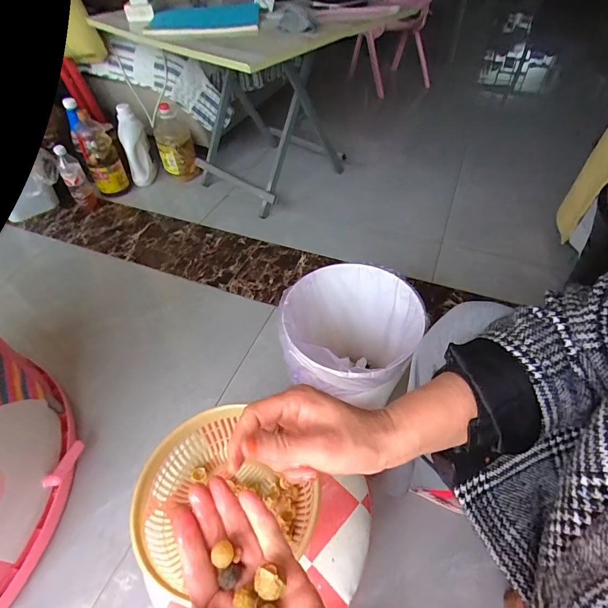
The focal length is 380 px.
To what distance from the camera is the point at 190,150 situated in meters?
1.393

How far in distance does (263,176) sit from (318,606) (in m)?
1.465

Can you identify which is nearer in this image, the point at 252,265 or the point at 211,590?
the point at 211,590

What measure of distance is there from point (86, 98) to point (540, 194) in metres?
1.668

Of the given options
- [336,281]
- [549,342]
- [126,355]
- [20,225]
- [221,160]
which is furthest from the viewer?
[221,160]

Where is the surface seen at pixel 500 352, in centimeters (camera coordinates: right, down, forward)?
(17.2, 4.3, 32.8)

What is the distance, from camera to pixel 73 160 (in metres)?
1.214

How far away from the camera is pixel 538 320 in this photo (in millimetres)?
340

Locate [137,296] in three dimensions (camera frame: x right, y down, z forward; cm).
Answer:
(-47.0, -2.2, 106.8)

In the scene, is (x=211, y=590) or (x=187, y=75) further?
(x=187, y=75)

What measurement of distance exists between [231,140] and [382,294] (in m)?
1.052

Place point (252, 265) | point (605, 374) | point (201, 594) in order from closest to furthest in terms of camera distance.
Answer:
point (201, 594) → point (605, 374) → point (252, 265)

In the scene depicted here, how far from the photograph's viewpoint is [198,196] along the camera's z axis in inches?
52.86

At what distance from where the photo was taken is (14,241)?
127.6 centimetres

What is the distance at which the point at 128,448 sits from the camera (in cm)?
79.6

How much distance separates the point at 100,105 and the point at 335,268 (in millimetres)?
1307

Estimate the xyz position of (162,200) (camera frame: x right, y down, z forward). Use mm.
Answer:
(-507, -372, 1348)

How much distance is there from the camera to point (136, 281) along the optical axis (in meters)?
1.101

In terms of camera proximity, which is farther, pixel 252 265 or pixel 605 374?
pixel 252 265

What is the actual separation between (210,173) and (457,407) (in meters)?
1.277

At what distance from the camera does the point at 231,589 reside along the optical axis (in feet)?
0.860

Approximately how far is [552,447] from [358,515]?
0.792 feet

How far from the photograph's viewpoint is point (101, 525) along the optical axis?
0.715 metres
